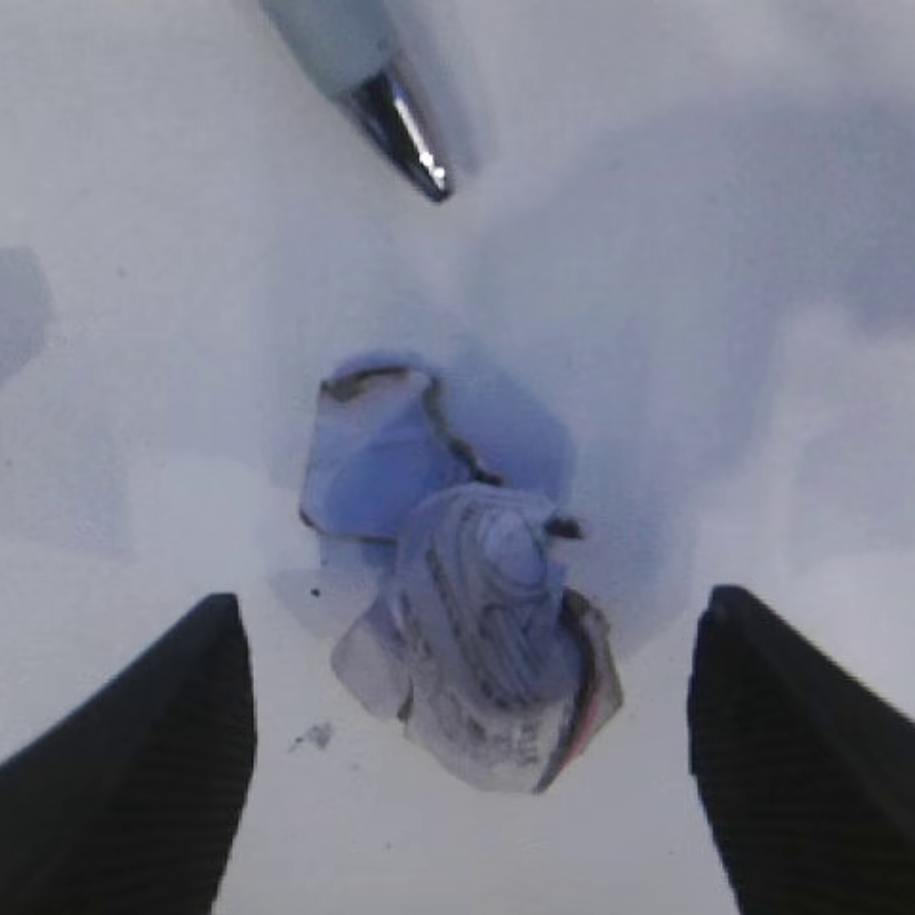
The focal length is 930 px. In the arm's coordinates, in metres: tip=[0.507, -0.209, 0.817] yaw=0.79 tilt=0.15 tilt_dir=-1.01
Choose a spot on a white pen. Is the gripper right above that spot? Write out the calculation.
White pen: pixel (342, 39)
Where the gripper would land: (465, 617)
Offset right in the picture ≈ -0.014 m
Offset up in the picture ≈ 0.067 m
Picture right, in the arm's axes = (cos(yaw), sin(yaw)) = (cos(0.79), sin(0.79)) = (0.704, 0.710)
Picture up, in the arm's axes = (-sin(yaw), cos(yaw)) = (-0.710, 0.704)
Move = offset right × picture right + offset up × picture up = -0.014 × (0.704, 0.710) + 0.067 × (-0.710, 0.704) = (-0.057, 0.037) m
Goal = tip + move = (0.507, -0.209) + (-0.057, 0.037) = (0.450, -0.172) m
Length of the move = √((-0.057)² + 0.037²) = 0.068 m
Lined up (within 0.02 m)? 0.068 ≥ 0.02, so no
